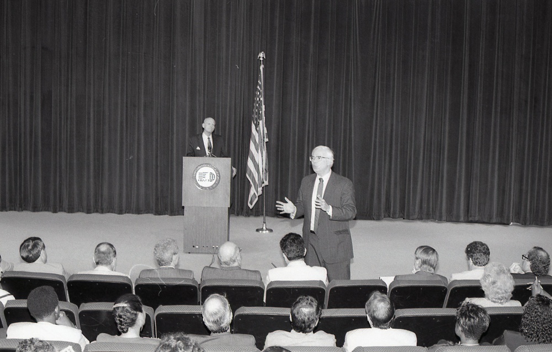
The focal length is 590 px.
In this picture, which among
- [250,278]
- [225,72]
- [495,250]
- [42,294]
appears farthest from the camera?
[225,72]

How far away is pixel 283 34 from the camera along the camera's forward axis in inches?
409

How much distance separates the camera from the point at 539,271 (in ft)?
14.3

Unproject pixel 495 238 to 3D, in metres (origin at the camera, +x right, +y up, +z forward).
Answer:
(3.44, -0.97, 9.23)

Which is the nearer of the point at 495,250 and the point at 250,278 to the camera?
the point at 250,278

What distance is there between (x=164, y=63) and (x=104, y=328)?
7697 millimetres

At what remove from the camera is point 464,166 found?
34.8 ft

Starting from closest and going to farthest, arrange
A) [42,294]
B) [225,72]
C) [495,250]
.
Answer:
[42,294]
[495,250]
[225,72]

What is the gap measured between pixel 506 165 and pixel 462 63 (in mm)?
1990

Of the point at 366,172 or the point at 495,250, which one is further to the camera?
the point at 366,172

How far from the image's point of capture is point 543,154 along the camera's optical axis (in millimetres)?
10555

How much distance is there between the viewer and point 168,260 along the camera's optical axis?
14.2 feet

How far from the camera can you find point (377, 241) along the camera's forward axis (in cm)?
865

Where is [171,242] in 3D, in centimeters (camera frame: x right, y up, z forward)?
(-78, -50, 439)

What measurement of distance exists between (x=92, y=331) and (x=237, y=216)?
23.1ft

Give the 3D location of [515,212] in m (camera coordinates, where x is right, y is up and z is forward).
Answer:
(4.30, -0.66, 10.57)

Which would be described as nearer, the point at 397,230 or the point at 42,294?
the point at 42,294

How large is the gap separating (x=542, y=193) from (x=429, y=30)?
356cm

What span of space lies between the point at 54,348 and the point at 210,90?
8.55 meters

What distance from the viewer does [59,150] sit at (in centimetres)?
1080

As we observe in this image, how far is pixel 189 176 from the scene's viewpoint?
6.78 m

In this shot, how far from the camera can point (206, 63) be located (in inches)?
413

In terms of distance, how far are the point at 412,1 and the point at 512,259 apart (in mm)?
5012
